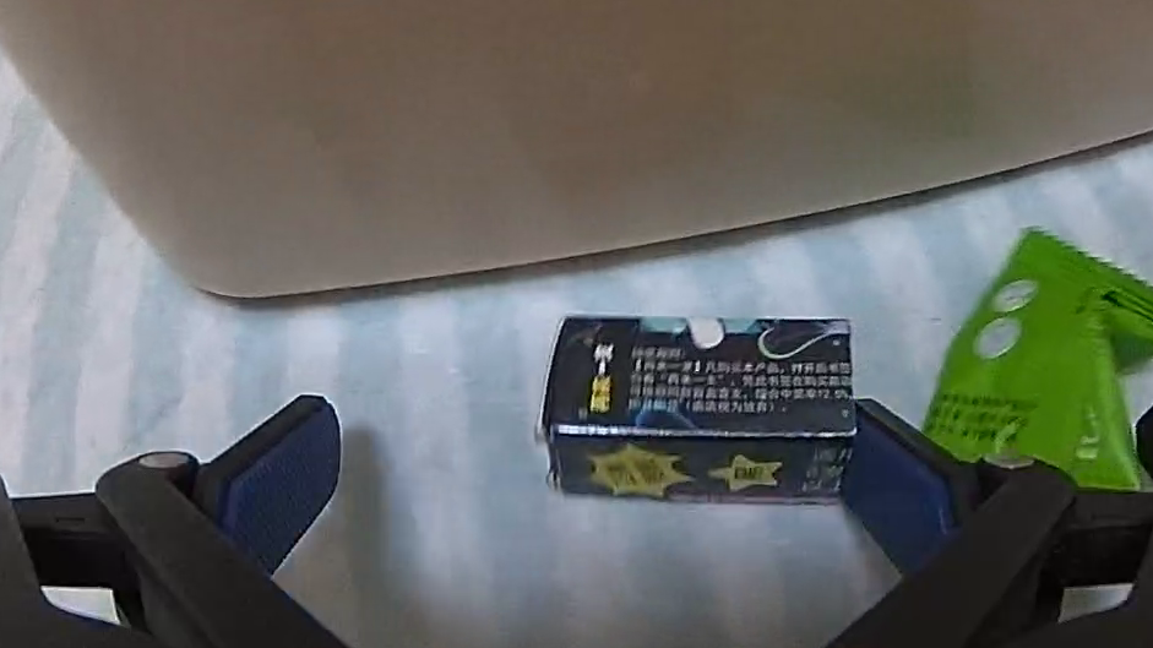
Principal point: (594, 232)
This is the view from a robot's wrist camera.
Report the vector from the camera to the green packet as three numbers in cm, with axes x right, y down, z forward.
[8.3, 3.3, 14.6]
